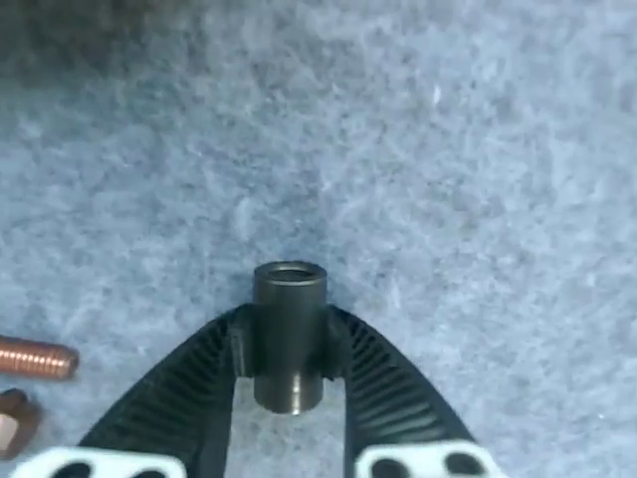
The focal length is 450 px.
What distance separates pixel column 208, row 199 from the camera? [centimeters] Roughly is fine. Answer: About 12 cm.
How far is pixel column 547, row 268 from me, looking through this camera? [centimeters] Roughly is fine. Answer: Around 13 cm.
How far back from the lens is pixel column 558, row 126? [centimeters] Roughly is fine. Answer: 12 cm or so.
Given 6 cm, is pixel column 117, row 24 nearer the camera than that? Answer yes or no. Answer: No.
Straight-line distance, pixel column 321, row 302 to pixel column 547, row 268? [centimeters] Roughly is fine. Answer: 7 cm or so.
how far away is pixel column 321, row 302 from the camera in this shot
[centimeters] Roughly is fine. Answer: It's roughly 11 cm from the lens.
